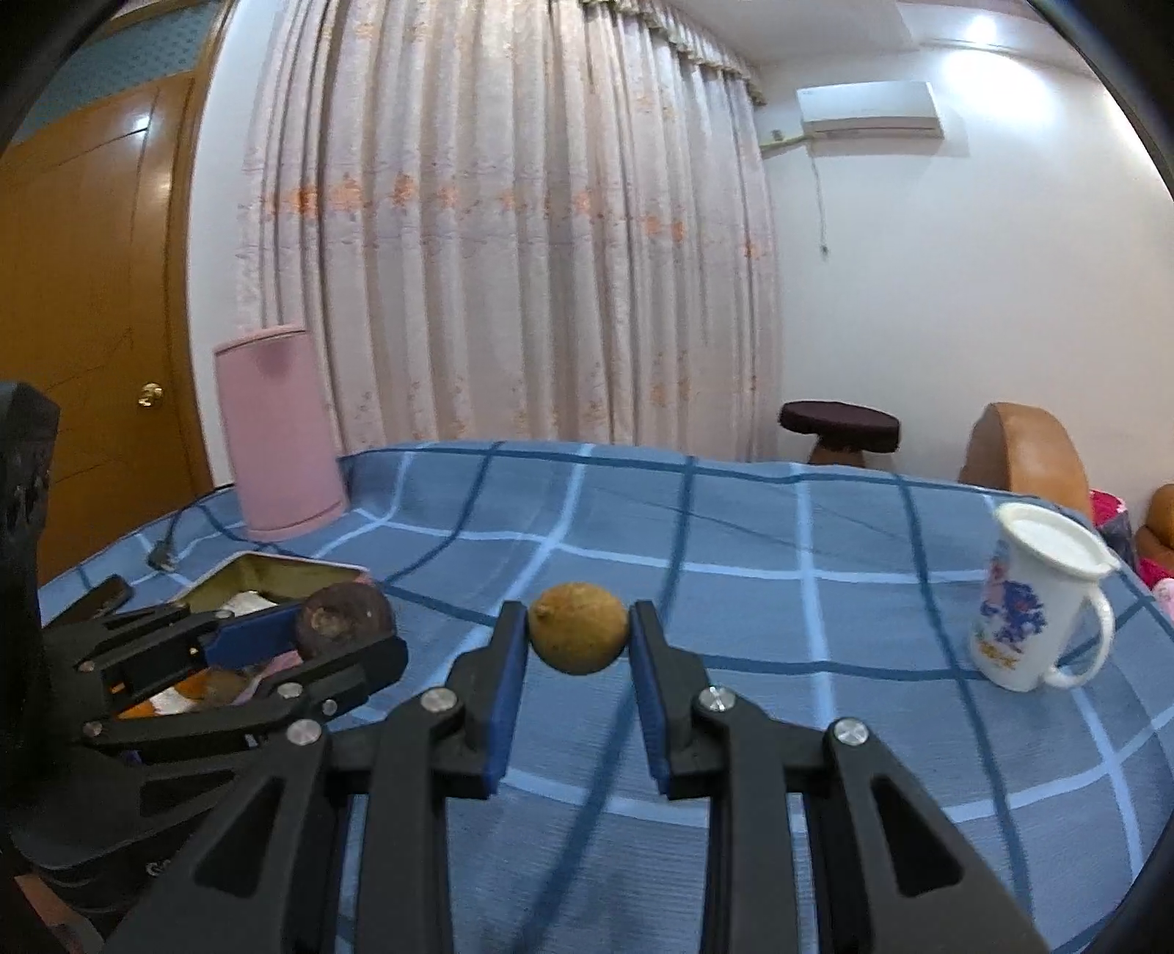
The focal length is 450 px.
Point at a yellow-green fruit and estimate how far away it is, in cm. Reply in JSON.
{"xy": [577, 621], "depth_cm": 10.7}
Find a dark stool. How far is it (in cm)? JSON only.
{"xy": [850, 428], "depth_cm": 163.6}
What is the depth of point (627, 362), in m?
1.553
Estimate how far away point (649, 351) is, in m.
1.651
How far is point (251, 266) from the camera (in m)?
0.720
